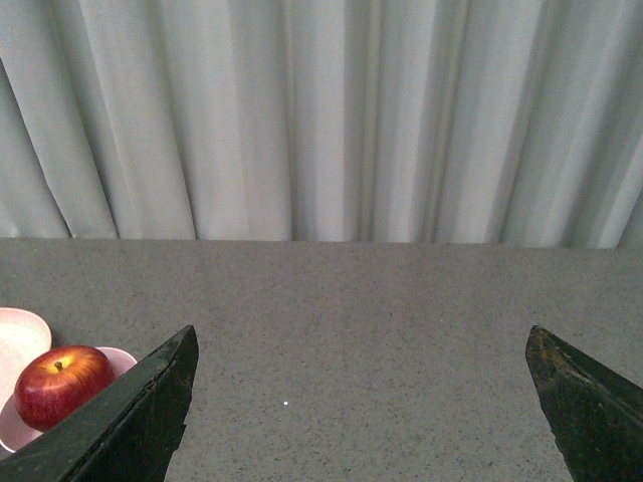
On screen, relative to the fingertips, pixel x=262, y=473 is lower.
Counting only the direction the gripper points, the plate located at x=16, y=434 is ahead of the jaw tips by 15.1 centimeters.
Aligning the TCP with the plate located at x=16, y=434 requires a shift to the left.
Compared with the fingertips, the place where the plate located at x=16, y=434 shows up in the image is lower.
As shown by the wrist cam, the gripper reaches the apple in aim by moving down.
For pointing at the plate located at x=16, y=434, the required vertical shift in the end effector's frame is down.
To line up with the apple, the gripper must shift left.
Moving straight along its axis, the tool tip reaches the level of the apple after 17.1 centimeters.
